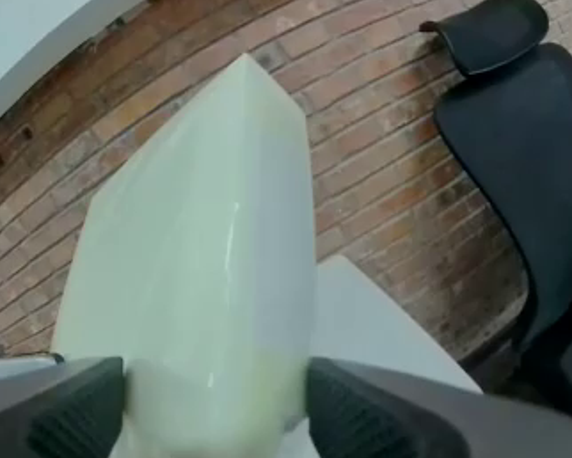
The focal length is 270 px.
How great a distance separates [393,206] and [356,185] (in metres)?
0.113

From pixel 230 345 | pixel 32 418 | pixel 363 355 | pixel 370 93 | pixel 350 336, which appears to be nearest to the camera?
pixel 32 418

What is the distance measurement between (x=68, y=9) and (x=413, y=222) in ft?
2.758

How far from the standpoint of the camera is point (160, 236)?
0.101 meters

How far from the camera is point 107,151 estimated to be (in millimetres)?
470

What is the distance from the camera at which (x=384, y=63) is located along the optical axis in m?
0.560

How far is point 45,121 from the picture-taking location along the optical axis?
0.412 meters

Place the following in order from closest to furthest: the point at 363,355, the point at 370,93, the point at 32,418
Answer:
the point at 32,418 < the point at 363,355 < the point at 370,93

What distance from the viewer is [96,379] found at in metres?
0.061

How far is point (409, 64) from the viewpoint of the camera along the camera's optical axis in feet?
1.887

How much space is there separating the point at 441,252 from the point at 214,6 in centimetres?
80.3

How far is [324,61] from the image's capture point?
53.0 cm

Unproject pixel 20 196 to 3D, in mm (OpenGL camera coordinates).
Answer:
(-618, 82, -434)

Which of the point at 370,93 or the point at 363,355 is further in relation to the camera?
the point at 370,93

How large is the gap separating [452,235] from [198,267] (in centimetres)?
79.2

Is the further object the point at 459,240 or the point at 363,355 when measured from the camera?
the point at 459,240

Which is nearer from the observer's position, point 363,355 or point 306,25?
point 363,355

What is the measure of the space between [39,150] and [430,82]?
0.928 metres

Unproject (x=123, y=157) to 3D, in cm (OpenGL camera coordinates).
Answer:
(-33.3, 15.6, -48.2)

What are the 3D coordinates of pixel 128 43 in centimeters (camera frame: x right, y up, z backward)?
(-29.8, 39.1, -42.0)

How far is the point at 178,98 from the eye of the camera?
1.575 ft

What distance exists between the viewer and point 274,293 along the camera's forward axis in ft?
0.286

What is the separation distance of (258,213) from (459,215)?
780mm
